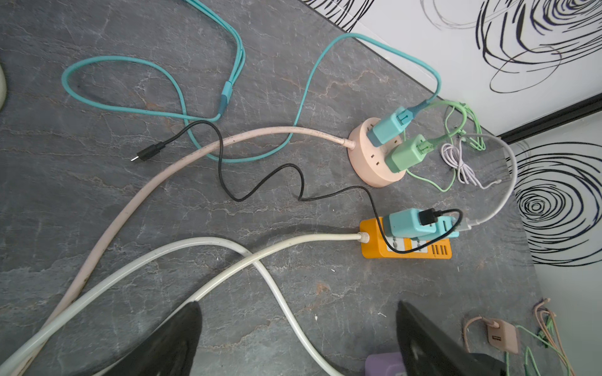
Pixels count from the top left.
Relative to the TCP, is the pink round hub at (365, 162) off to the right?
yes
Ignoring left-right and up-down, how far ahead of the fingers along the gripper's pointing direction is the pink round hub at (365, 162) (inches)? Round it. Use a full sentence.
For the fingertips to be even with the pink round hub at (365, 162), the arm must advance 9 inches.
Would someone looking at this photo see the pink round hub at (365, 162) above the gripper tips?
Yes.
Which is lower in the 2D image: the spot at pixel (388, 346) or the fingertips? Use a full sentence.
In the 2D image, the spot at pixel (388, 346) appears lower than the fingertips.
